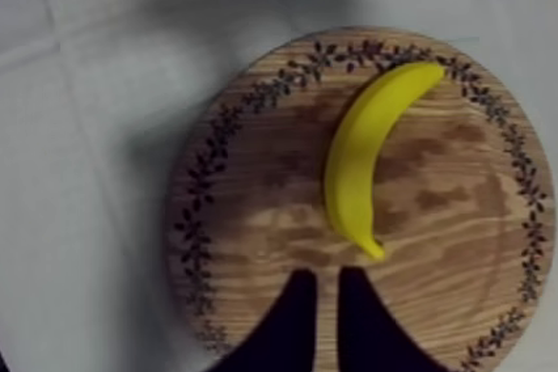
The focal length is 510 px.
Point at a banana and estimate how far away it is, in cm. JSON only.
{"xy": [404, 83], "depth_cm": 34.6}
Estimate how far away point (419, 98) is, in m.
0.38
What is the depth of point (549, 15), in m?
0.41
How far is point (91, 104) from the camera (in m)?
0.33
